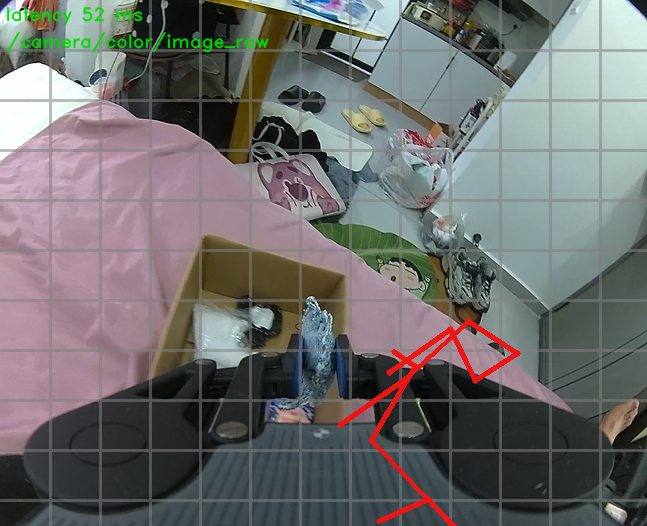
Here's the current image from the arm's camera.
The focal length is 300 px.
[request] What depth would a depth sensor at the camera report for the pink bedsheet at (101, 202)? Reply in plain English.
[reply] Roughly 32.7 cm from the viewpoint.
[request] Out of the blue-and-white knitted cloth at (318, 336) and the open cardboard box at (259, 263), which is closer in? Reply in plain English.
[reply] The blue-and-white knitted cloth sits closer.
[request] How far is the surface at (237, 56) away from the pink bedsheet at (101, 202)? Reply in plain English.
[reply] It comes to 116.7 cm.
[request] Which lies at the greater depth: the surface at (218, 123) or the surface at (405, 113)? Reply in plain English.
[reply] It would be the surface at (405, 113).
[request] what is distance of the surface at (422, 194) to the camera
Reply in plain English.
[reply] Somewhere near 122.3 cm.
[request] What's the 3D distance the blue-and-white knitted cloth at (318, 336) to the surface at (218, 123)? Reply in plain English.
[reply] Around 109.1 cm, point to point.
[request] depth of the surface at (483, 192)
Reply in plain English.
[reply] Approximately 112.4 cm.
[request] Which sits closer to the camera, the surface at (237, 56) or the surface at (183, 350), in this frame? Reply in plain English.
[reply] That's the surface at (183, 350).
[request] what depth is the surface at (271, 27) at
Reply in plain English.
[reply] Estimated at 57.7 cm.
